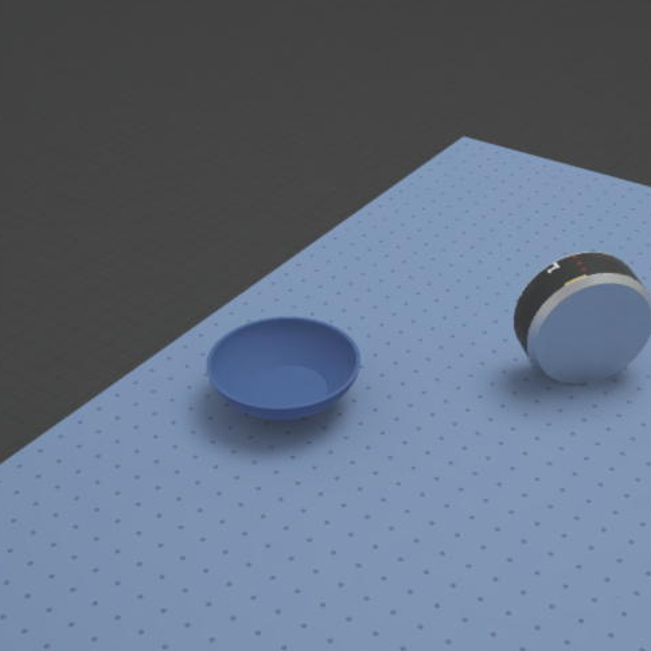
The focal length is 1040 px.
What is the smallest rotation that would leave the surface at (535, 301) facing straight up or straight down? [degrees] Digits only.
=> 59
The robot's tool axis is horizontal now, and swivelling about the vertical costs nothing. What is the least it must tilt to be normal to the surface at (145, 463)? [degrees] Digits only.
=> 90
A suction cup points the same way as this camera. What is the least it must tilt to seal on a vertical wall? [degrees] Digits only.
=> 35
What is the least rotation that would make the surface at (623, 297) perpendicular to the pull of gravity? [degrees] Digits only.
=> 90
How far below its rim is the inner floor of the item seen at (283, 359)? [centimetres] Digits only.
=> 2.4
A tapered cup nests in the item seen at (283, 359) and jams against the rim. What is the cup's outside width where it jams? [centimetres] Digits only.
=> 9.2
